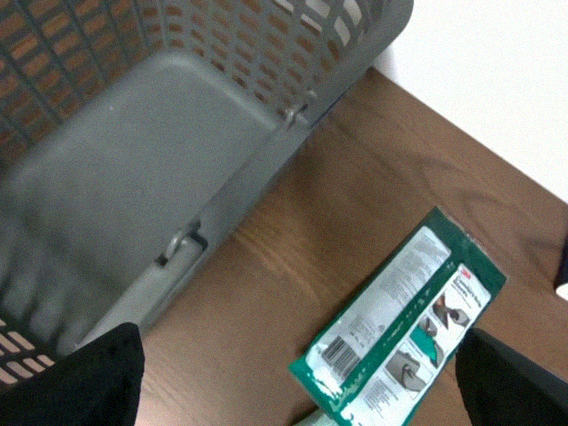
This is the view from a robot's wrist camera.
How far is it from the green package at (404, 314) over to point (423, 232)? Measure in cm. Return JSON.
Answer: {"value_cm": 12.0}
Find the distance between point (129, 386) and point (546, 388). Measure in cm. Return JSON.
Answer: {"value_cm": 8.5}
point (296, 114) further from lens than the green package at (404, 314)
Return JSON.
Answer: {"value": false}
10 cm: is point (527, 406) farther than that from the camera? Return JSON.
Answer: {"value": false}
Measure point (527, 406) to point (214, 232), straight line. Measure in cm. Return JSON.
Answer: {"value_cm": 16.0}
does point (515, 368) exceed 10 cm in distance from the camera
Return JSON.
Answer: {"value": false}
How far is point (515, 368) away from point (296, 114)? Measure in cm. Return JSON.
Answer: {"value_cm": 17.8}
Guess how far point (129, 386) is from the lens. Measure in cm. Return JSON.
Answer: {"value_cm": 9.0}
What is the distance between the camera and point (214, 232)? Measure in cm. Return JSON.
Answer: {"value_cm": 20.2}
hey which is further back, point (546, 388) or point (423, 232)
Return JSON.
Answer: {"value": "point (423, 232)"}
